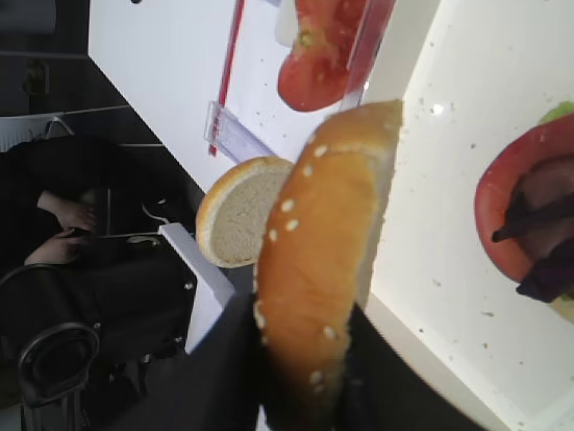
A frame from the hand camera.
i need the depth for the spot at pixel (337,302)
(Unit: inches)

4

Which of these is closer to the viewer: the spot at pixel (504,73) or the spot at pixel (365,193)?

spot at pixel (365,193)

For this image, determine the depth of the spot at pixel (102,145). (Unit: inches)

68

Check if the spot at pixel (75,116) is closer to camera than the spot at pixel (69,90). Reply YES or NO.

YES

